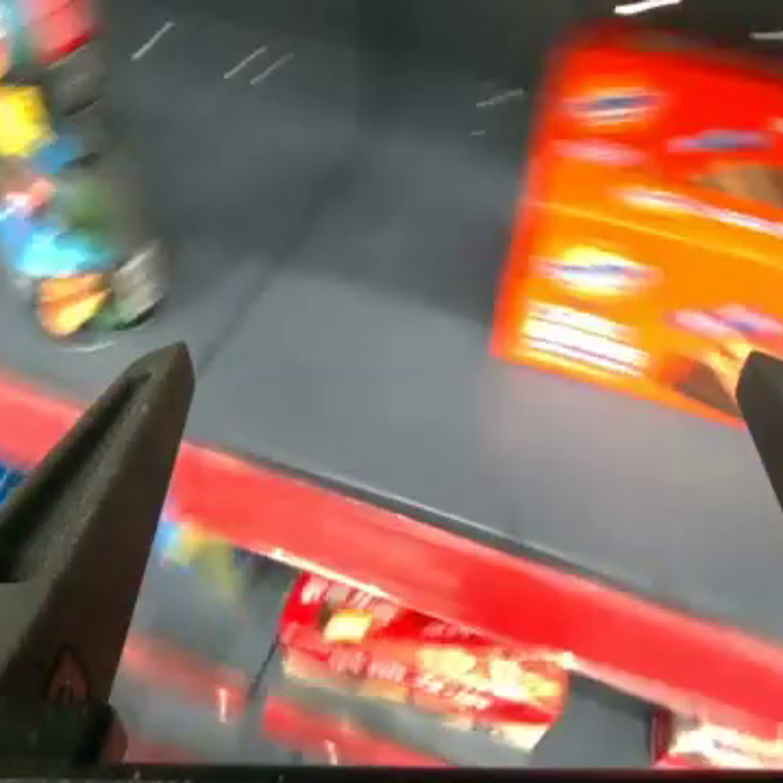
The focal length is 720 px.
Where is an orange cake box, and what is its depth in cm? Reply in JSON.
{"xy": [368, 649], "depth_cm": 55.5}
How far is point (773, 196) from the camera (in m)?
0.410
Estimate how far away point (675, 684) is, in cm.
30.3
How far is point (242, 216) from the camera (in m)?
0.432
